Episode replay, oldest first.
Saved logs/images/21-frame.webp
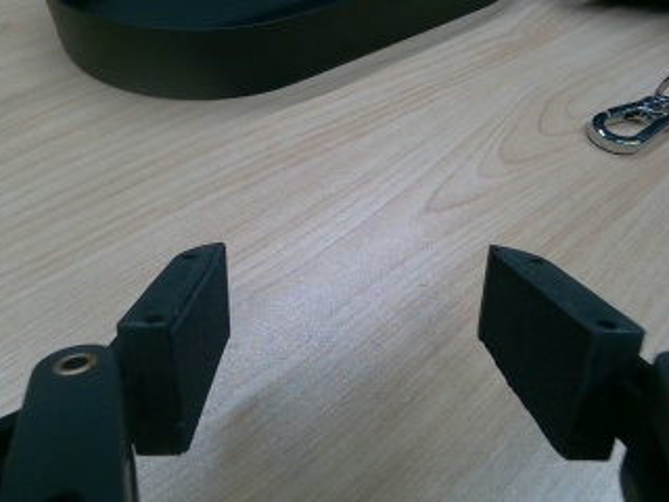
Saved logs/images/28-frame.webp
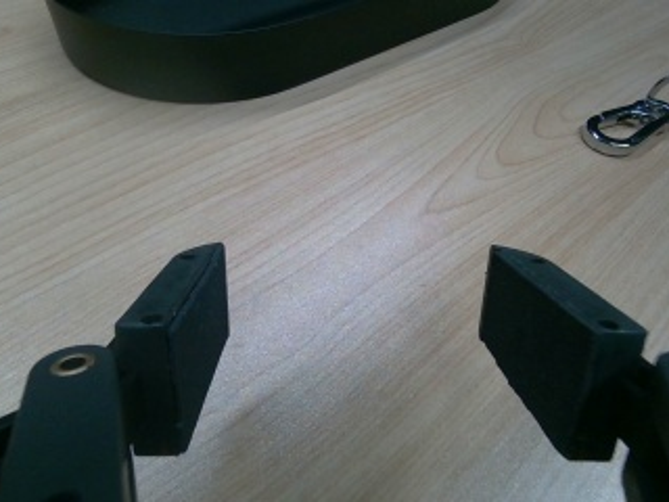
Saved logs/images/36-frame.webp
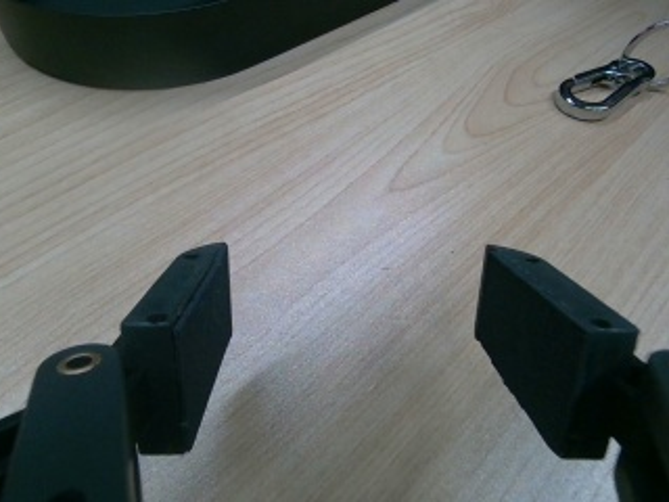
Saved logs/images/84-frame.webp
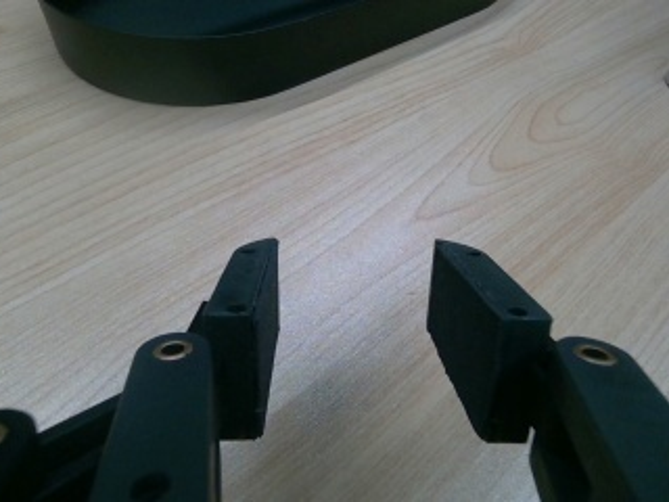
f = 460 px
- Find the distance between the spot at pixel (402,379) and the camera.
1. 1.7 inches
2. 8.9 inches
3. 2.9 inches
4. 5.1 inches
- 4
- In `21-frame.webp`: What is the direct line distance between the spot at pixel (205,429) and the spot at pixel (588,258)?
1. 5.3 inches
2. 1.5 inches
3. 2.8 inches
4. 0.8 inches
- 1
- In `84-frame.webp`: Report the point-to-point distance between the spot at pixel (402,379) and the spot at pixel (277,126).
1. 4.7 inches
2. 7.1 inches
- 1
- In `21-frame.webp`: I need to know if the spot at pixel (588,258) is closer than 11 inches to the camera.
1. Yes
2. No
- 1
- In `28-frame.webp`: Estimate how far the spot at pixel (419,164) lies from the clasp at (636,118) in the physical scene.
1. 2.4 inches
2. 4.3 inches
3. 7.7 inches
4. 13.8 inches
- 2
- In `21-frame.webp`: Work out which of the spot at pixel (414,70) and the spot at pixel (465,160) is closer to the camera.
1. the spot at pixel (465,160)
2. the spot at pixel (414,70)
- 1
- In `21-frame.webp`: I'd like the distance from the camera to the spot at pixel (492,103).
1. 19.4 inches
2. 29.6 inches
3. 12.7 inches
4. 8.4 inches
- 4
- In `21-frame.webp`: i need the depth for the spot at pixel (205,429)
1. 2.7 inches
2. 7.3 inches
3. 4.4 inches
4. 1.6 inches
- 3
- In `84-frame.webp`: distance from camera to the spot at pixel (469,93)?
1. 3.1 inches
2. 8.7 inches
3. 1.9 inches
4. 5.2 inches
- 2
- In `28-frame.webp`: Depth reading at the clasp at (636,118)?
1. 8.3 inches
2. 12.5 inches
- 1
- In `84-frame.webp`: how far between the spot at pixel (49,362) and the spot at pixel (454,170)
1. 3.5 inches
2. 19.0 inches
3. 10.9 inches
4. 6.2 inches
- 4
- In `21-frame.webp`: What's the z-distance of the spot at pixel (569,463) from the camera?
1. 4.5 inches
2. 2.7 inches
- 1
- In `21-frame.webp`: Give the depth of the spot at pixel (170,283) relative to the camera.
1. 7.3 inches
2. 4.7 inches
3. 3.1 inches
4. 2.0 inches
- 3
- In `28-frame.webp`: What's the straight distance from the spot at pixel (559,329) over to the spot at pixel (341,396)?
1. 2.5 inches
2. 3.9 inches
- 1
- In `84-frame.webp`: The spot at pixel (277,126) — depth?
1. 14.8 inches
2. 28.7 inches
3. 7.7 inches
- 3
